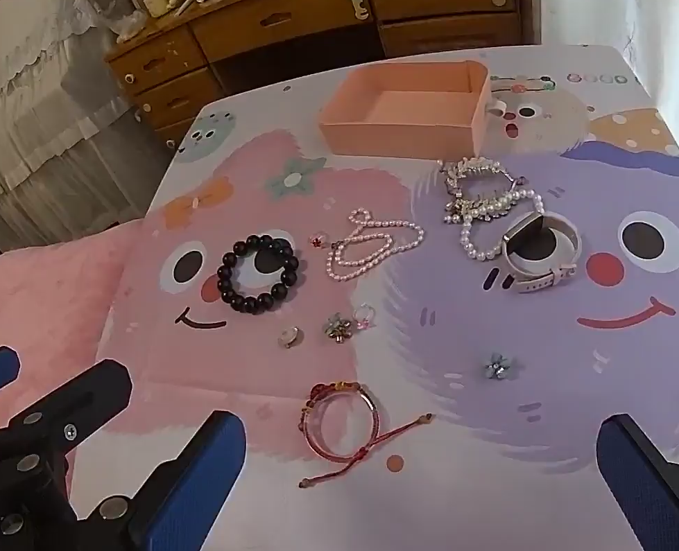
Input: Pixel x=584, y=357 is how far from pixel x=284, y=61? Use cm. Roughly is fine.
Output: 131
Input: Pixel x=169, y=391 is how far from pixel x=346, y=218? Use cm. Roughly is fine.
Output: 25
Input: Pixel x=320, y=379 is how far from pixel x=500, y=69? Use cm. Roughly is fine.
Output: 45
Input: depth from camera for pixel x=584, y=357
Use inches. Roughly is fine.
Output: 11
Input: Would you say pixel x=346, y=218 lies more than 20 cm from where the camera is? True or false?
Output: True.
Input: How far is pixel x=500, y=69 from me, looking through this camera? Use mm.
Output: 495
